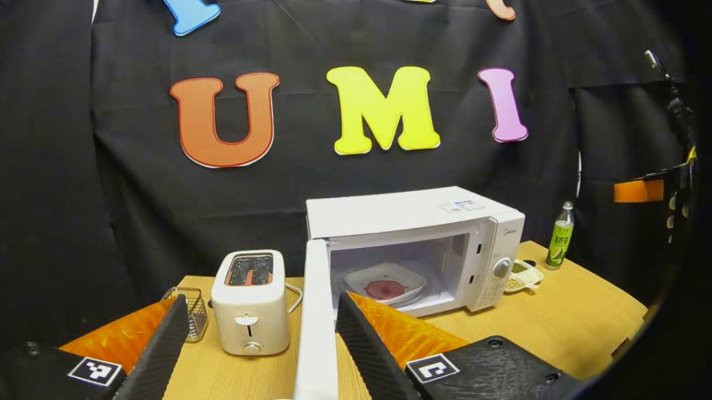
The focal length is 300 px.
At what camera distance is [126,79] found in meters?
0.608

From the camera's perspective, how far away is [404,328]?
0.119m

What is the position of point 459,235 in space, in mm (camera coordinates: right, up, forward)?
(219, -84, 585)

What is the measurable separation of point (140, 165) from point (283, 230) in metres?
0.473

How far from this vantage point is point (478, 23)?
0.874 meters

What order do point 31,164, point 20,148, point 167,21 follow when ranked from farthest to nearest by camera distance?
point 167,21 → point 31,164 → point 20,148

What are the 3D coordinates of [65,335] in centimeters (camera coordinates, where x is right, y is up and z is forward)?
(-76.0, -49.2, 44.4)

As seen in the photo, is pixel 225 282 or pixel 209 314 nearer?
pixel 225 282

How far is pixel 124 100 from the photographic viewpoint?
617 millimetres

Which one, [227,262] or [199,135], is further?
[199,135]

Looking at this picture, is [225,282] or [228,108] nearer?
[225,282]

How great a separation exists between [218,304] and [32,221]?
577mm

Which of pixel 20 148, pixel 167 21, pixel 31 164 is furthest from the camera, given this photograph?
pixel 167 21

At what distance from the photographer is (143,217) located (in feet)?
2.309

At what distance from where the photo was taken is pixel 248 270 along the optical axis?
1.658 ft

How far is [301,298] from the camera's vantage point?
2.166 ft

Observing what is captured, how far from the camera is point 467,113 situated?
0.923 m

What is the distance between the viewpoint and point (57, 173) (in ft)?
1.543

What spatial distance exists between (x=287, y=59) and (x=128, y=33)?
0.542 meters

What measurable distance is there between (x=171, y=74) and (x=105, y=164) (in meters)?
0.374

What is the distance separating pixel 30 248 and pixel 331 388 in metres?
0.800

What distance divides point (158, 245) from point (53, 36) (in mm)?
831

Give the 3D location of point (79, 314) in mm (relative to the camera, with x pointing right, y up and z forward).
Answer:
(-743, -421, 508)
